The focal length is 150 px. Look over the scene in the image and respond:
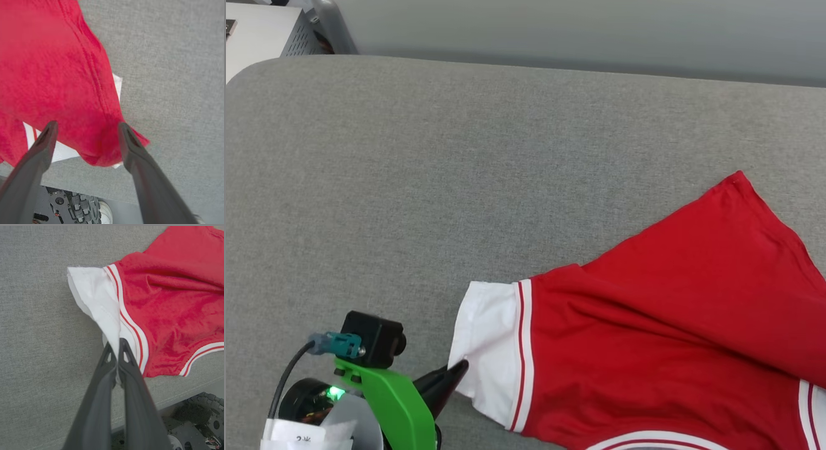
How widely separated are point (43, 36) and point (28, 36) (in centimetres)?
1.3

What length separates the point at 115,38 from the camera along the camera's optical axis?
14.6 centimetres

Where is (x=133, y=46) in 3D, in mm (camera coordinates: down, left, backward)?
(-62, -20, -151)

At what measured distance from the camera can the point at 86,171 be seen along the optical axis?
18.1 cm

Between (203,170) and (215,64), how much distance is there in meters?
0.122

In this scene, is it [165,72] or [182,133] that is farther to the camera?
[182,133]

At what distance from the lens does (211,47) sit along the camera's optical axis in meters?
0.165

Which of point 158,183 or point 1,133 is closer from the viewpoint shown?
point 158,183

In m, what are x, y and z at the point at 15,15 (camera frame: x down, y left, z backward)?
(-0.086, 0.084, -0.118)

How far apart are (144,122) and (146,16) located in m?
0.104

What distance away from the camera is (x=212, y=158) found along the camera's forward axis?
0.200 m

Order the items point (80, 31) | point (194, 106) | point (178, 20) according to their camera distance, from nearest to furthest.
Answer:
point (80, 31)
point (178, 20)
point (194, 106)

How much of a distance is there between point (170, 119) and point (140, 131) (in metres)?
0.033

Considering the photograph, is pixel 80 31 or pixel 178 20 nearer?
pixel 80 31

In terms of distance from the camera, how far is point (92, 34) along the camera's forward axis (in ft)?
0.450

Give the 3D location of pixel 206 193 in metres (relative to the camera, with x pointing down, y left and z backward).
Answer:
(0.103, -0.118, -0.214)

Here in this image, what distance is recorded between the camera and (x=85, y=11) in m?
0.135

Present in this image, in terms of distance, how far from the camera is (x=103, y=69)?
0.465 feet

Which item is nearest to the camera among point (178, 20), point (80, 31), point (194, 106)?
point (80, 31)

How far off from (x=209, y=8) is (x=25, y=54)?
17.6 cm

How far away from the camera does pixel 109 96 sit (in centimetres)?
14.9

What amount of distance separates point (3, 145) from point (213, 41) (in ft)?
0.780

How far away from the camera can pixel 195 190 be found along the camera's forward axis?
211mm
